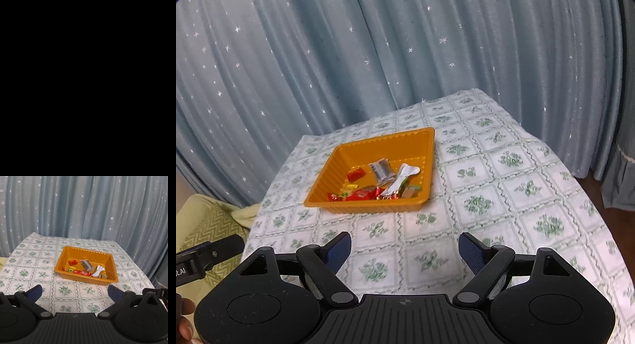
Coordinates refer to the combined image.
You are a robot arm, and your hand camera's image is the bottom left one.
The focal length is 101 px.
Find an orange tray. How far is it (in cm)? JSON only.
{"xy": [92, 253], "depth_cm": 55.3}
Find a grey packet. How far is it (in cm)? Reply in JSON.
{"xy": [86, 265], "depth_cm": 51.4}
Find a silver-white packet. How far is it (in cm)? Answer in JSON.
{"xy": [98, 271], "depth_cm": 48.9}
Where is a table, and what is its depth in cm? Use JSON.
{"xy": [30, 270], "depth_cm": 46.3}
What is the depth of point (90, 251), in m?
0.55
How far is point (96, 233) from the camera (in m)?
0.91
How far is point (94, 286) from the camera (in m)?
0.44
